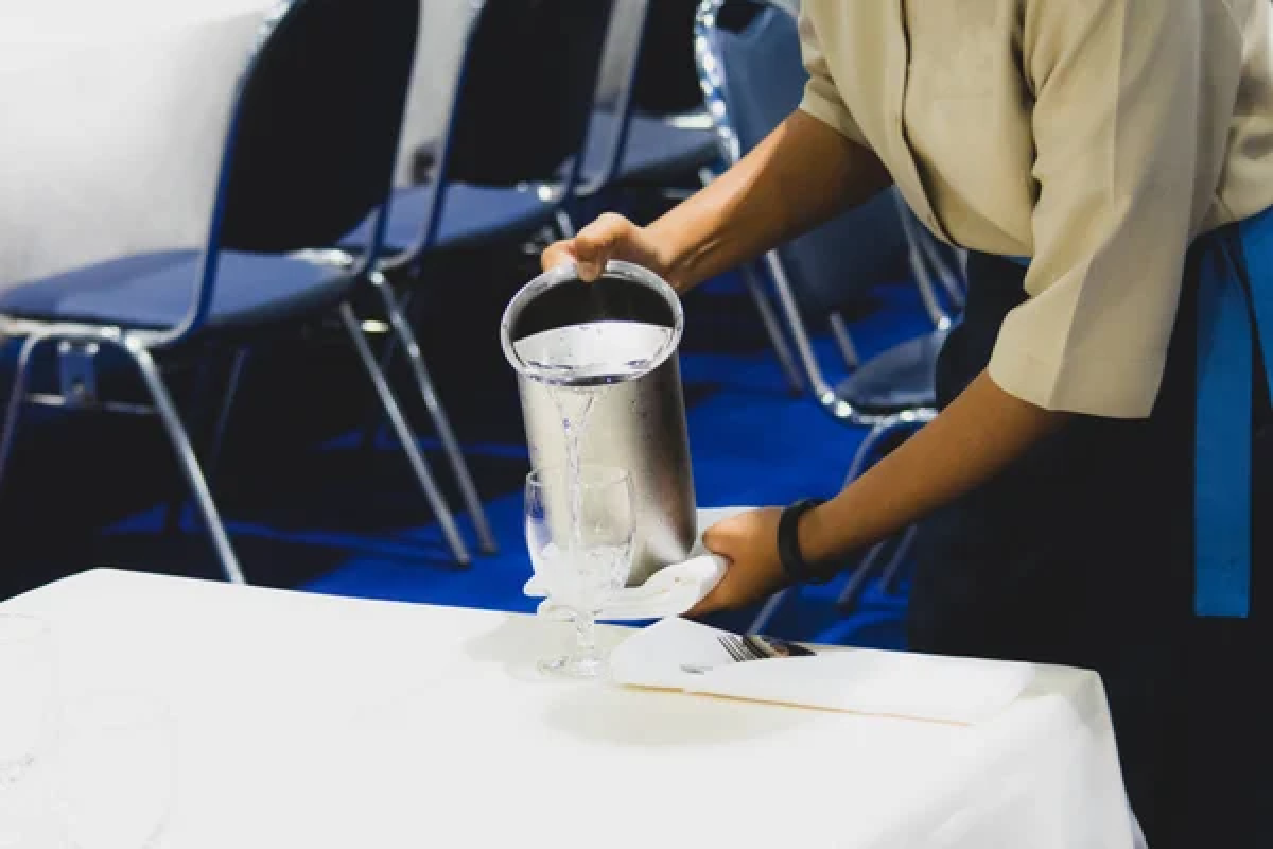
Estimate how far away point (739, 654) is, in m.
2.654
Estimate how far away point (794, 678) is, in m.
2.594
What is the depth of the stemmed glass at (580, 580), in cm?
267.1
